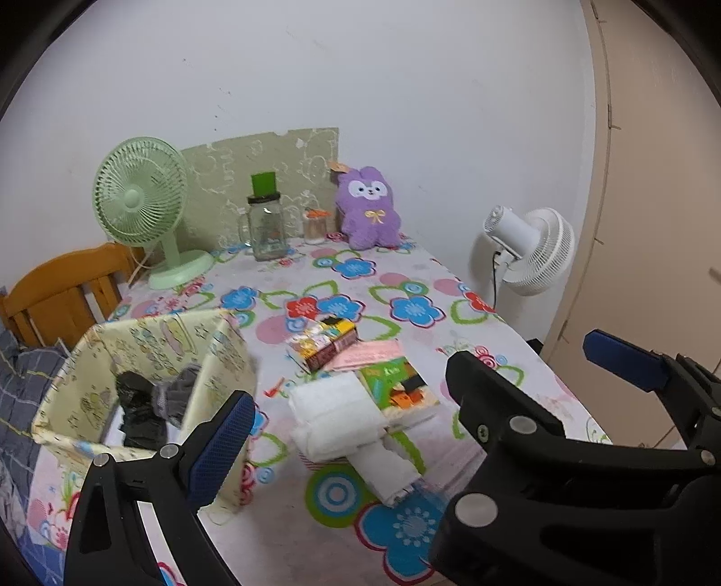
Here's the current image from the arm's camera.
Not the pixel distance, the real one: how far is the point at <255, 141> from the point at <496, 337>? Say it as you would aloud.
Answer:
sixty-five centimetres
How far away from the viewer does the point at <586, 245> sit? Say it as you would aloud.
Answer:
eighty-nine centimetres
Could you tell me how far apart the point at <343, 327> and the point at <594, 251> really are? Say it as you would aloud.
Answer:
one hundred seventeen centimetres
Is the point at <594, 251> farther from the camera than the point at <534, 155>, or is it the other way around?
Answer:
the point at <594, 251>
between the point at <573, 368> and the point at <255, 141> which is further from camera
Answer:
the point at <573, 368>
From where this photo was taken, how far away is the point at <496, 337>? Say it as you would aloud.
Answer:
thirty-five centimetres
